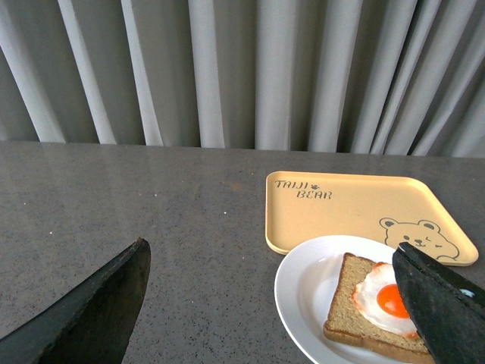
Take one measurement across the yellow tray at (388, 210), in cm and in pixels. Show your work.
True span ≈ 30.3 cm
Opposite edges: (266, 210), (456, 223)
Span in pixels = √((456 − 266)² + (223 − 210)²) = 190 px
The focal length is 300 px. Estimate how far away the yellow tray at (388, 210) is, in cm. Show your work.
Depth = focal length × true span / span in pixels = 300 × 30.3 / 190 = 47.8 cm
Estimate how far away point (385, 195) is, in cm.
55.6
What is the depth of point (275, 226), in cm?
48.0
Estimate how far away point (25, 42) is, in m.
0.61
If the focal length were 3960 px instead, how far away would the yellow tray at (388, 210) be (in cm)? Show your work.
Depth = focal length × true span / span in pixels = 3960 × 30.3 / 190 = 631.5 cm
